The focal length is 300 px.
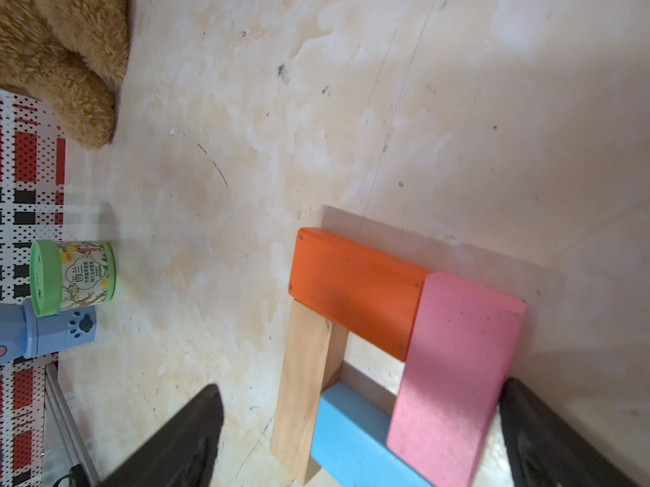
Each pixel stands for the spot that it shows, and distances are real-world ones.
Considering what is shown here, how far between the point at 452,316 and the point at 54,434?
70.5 cm

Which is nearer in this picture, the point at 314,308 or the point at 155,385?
the point at 314,308

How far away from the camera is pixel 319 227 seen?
144mm

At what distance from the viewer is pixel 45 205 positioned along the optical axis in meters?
0.52

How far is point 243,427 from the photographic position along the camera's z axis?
193 mm

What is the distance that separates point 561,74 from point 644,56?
1.8 centimetres

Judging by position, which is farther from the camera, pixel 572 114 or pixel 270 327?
pixel 270 327

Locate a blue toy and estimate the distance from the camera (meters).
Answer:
[26,337], 0.347 meters

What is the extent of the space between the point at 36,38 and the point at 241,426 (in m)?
0.32

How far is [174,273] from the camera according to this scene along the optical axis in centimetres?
24.6

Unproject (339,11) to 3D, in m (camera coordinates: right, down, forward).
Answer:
(0.007, -0.096, 0.130)

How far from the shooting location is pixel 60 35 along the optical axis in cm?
26.8

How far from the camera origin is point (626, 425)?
74mm

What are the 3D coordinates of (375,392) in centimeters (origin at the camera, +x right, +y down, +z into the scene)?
(2.2, 5.9, 12.9)

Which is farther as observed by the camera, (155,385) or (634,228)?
(155,385)

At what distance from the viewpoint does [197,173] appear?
218mm

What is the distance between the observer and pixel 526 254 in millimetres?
88

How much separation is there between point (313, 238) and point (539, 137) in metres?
0.09

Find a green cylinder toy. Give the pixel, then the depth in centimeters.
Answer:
[71, 278], 30.8 centimeters
